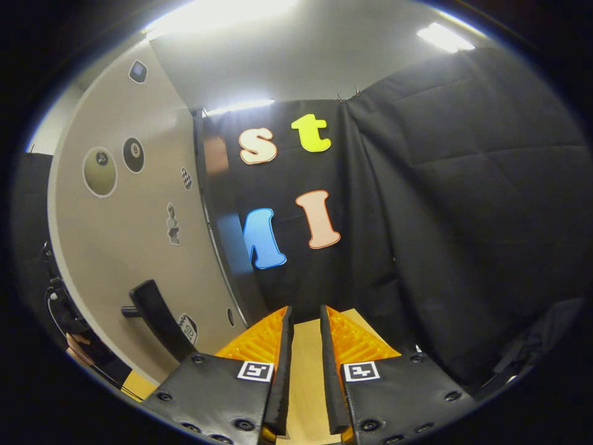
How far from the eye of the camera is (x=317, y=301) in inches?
36.70

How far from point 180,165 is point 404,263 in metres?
0.956

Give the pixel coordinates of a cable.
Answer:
(58, 329)

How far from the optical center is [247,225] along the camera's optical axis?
87.2 cm

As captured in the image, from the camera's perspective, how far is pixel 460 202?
1.828 feet

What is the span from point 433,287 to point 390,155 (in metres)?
0.736

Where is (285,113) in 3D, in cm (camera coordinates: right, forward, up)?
(-7.0, 97.3, 71.2)

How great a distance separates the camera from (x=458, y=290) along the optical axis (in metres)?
0.565

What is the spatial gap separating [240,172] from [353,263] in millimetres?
773

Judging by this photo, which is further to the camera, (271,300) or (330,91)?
(330,91)

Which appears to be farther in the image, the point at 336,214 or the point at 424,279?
the point at 336,214

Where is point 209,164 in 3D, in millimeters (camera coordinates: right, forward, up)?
(-196, 396, 149)

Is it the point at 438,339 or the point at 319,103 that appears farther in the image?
the point at 319,103

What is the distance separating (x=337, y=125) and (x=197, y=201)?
1006 millimetres

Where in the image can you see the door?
[157,182]

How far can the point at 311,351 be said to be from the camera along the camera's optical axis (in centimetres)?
61.8

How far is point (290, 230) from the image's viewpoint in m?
0.923

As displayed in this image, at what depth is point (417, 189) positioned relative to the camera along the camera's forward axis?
731 mm

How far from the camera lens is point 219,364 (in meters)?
0.061
